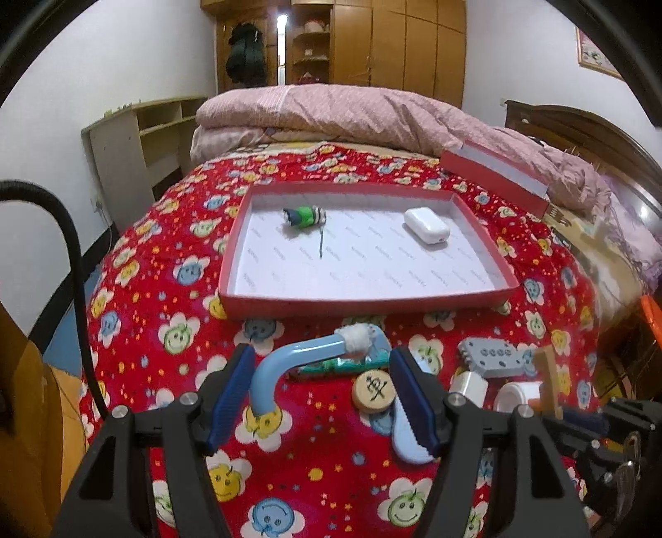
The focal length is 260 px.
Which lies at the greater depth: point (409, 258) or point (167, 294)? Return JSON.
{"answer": "point (409, 258)"}
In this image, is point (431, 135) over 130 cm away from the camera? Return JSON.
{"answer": false}
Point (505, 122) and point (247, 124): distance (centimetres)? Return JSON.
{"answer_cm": 239.8}
